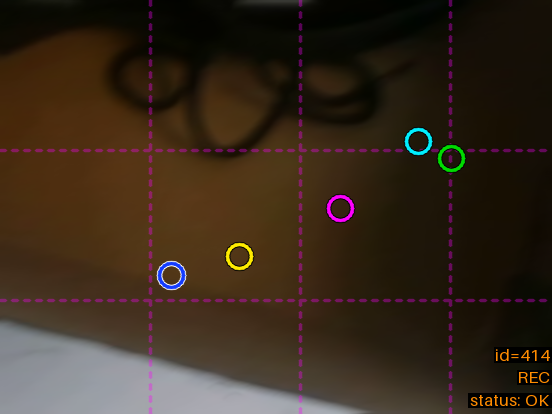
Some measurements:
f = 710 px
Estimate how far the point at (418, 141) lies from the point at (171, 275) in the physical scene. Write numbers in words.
Eleven centimetres.
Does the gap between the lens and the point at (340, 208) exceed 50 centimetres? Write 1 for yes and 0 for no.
0
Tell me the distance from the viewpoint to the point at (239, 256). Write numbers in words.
Twenty-eight centimetres.
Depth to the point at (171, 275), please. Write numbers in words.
Twenty-eight centimetres.
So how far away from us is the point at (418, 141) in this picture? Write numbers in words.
Twenty-nine centimetres.
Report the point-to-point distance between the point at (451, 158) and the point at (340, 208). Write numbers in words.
Five centimetres.
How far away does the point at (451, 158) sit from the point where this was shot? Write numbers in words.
Twenty-nine centimetres.
